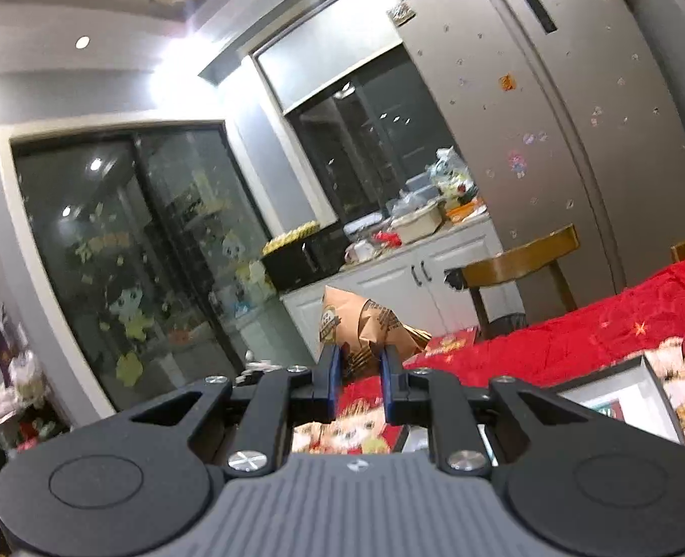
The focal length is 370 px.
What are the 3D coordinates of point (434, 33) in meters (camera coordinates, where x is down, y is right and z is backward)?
(-0.934, 0.343, -1.183)

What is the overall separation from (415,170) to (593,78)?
4.333ft

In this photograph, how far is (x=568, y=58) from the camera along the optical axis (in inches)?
39.77

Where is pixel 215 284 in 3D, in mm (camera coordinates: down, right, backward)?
(36, -754, -2139)

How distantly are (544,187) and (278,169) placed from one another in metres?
1.839

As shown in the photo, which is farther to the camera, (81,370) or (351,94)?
(351,94)

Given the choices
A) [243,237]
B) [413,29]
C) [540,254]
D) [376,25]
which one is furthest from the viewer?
[243,237]

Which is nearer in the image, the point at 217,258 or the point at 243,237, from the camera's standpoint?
the point at 217,258

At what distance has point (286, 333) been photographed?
2502mm

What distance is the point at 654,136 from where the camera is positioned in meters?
0.957

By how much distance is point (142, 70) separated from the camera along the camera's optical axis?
6.254 ft

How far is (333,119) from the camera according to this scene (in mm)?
2363

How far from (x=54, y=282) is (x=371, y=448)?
1544 millimetres

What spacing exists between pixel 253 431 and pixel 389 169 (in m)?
2.395

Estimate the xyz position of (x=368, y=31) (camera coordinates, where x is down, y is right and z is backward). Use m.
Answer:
(-1.556, 0.151, -1.993)

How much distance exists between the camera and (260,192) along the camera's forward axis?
2609 mm

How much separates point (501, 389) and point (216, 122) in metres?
2.765

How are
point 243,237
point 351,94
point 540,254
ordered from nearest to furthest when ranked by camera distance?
point 540,254 < point 351,94 < point 243,237

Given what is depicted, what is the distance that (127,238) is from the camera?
5.625 feet

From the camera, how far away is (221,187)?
7.921ft

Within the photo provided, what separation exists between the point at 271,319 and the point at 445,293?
46.18 inches

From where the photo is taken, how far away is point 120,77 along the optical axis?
1750mm

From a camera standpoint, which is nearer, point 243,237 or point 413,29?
point 413,29
